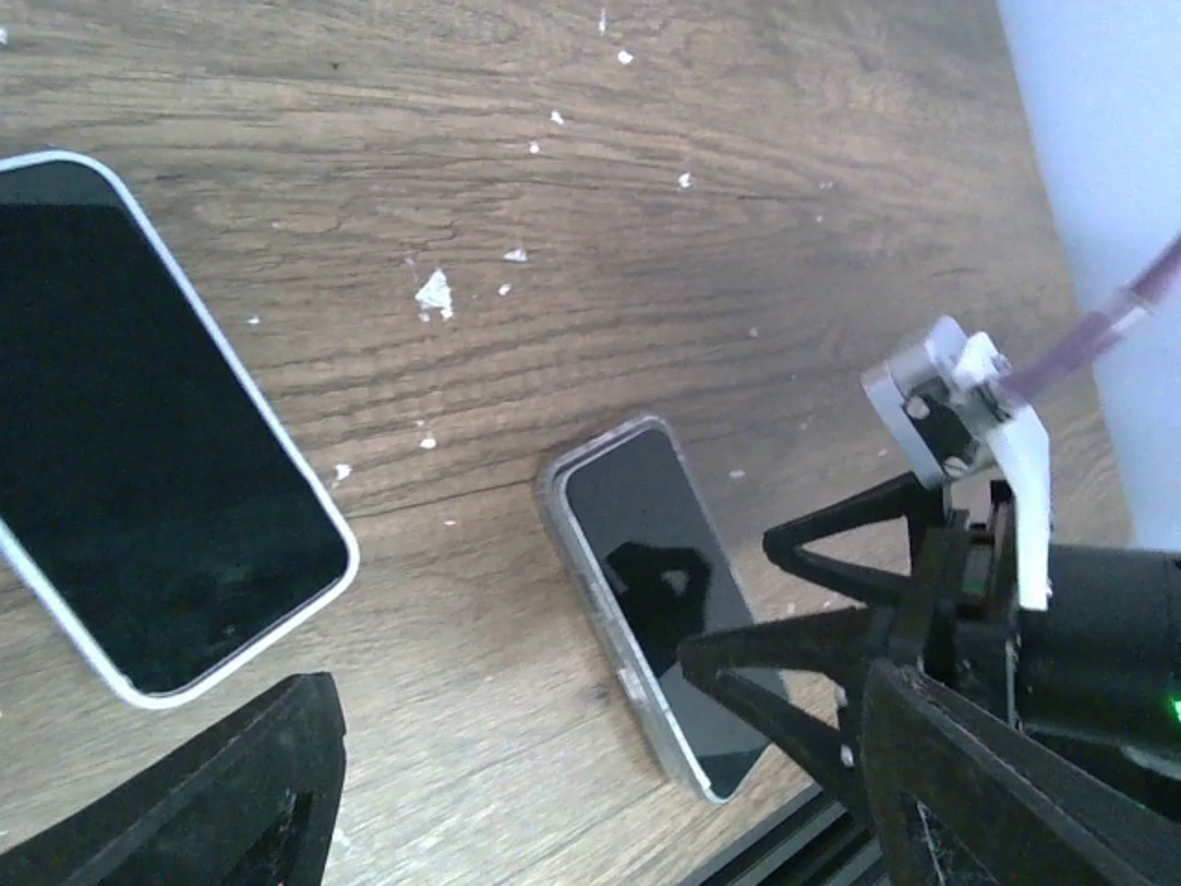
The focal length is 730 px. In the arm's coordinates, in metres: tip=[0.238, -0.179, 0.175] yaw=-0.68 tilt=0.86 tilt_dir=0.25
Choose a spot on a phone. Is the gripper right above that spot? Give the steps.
Phone: pixel (630, 521)
Going straight down, the gripper lands at: (305, 653)
Error right in the image ≈ 0.119 m
Error up in the image ≈ 0.049 m
Image right, in the arm's axes = (cos(yaw), sin(yaw)) = (cos(-0.68), sin(-0.68)) = (0.778, -0.629)
Image up, in the arm's axes = (-sin(yaw), cos(yaw)) = (0.629, 0.778)
Move = error right × image right + error up × image up = 0.119 × (0.778, -0.629) + 0.049 × (0.629, 0.778) = (0.123, -0.037) m
Target = tip + move = (0.238, -0.179) + (0.123, -0.037) = (0.361, -0.216) m
Length of the move = √(0.123² + (-0.037)²) = 0.128 m
Lined up (within 0.02 m)? 0.128 ≥ 0.02, so no
